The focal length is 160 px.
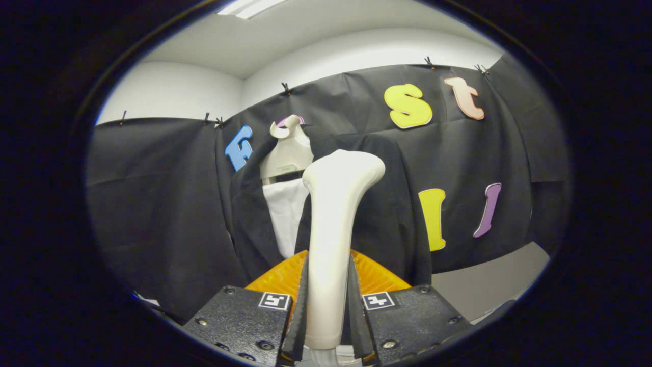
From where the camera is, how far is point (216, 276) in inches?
24.70

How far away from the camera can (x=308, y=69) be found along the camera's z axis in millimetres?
1045

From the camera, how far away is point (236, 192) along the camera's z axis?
0.29 m

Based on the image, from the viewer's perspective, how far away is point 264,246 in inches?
10.41

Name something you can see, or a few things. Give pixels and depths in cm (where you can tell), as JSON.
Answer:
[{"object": "garment steamer", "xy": [333, 224], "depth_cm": 12.3}, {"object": "dark jacket", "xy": [387, 204], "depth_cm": 23.7}, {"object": "white shirt", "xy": [285, 214], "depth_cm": 28.3}, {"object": "cream hanger bust", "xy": [287, 153]}]

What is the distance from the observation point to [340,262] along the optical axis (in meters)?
0.11

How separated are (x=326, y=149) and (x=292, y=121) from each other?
10.9 centimetres

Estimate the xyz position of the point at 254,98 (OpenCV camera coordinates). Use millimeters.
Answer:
(-783, -1036, 1329)

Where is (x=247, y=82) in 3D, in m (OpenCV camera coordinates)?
(-1.035, -1.475, 1.421)

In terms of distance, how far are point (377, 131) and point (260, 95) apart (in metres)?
1.39

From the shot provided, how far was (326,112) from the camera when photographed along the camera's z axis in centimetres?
69.6

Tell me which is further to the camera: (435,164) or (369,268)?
(435,164)

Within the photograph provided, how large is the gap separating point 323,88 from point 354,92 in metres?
0.17

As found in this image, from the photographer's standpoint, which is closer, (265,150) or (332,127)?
(265,150)

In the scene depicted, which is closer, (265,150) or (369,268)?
(369,268)

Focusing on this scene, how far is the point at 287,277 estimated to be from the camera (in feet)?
0.30

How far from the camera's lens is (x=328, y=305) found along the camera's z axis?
0.09 m

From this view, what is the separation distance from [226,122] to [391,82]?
1.07 m
